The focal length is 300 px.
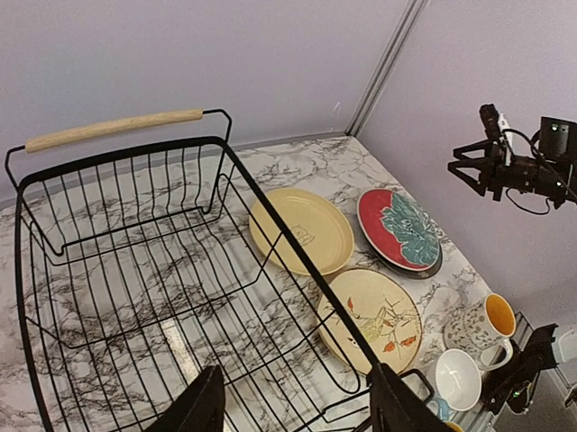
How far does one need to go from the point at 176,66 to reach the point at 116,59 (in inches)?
4.41

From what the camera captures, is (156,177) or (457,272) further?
(457,272)

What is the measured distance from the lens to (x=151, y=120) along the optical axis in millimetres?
360

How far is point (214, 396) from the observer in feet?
0.265

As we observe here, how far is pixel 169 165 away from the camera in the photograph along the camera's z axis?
1.925 feet

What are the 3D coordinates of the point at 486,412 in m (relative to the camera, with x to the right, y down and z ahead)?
(0.366, 0.362, 0.421)

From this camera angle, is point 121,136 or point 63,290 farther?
point 121,136

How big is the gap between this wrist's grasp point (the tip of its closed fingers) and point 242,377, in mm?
331

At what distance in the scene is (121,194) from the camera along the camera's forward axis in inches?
19.72

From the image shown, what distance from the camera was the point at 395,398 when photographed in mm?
68

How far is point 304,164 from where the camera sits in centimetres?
72.3

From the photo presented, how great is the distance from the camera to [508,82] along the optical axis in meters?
0.521

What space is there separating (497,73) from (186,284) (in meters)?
0.776

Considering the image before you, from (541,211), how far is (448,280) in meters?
0.281

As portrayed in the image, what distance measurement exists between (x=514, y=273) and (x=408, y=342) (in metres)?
0.402

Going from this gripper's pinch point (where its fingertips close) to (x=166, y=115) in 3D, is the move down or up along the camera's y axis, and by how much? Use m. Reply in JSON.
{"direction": "up", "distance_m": 0.197}

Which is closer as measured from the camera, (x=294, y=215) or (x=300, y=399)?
(x=300, y=399)

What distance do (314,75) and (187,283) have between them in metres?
0.546

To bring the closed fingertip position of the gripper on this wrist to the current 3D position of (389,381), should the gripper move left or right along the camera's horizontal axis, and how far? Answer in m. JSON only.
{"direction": "right", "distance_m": 0.026}

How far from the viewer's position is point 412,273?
1.894 feet

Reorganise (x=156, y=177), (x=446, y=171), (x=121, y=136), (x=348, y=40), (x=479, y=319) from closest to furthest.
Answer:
(x=479, y=319), (x=121, y=136), (x=156, y=177), (x=348, y=40), (x=446, y=171)

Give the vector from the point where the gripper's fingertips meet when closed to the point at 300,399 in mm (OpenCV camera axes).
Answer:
(8, 194, 284)

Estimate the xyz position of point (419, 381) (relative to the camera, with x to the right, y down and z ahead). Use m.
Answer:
(0.213, 0.270, 0.440)

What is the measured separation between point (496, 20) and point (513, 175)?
1.384 feet

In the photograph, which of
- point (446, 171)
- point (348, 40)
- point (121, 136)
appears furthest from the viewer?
point (446, 171)

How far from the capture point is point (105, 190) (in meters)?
0.497

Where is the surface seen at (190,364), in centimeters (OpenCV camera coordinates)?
(-13.9, 19.1, 36.5)
